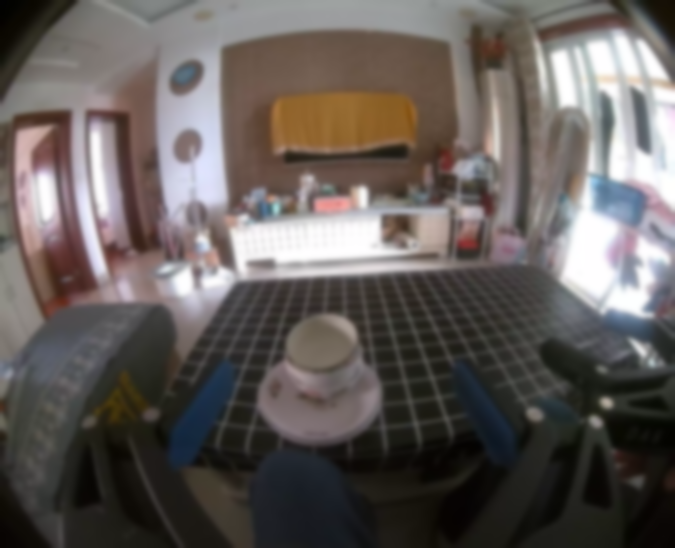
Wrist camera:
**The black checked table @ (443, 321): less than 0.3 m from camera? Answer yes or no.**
no

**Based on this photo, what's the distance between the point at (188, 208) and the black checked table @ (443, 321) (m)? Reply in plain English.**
I'd say 2.31 m.

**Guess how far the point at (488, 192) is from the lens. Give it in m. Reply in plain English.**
1.80 m from the camera.

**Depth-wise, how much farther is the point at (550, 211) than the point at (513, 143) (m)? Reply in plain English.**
0.24 m more distance.

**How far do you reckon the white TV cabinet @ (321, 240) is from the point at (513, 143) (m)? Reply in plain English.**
1.86 m or so.

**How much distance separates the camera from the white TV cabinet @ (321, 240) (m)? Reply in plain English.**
1.94 m or so.

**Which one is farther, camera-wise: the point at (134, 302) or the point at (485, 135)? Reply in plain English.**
I think the point at (485, 135).

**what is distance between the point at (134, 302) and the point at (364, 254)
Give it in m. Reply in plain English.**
That's roughly 1.64 m.

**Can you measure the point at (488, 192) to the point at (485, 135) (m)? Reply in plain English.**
It comes to 0.58 m.

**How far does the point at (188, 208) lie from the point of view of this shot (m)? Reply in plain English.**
It's about 2.00 m away.

